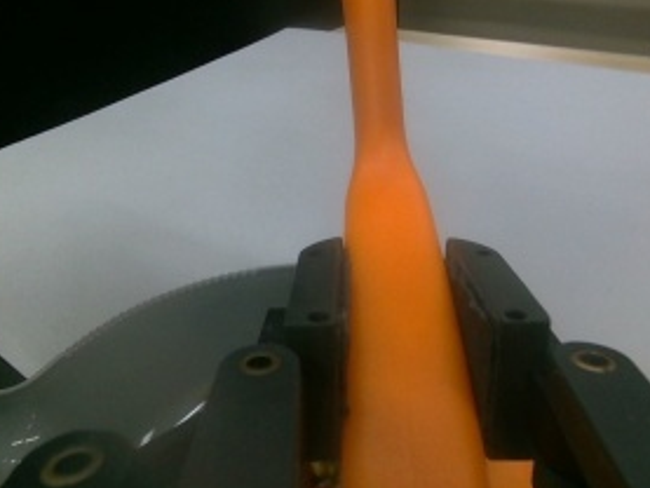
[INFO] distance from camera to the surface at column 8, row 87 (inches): 33.2
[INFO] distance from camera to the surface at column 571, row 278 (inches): 8.3
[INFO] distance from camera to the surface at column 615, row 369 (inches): 2.6
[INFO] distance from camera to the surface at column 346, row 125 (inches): 14.1
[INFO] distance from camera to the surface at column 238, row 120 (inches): 15.3
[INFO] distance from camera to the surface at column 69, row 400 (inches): 6.4
